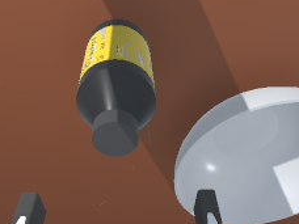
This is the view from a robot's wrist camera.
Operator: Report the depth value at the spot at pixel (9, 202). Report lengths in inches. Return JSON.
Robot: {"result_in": 16}
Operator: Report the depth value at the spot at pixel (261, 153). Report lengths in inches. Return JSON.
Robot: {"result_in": 15}
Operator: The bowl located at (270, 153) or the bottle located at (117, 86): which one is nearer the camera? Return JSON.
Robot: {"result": "bottle"}
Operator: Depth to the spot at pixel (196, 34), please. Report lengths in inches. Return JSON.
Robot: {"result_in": 11}
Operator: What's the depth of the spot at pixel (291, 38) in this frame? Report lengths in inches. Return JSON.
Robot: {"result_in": 11}
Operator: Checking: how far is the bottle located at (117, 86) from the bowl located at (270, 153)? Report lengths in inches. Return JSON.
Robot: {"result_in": 10}
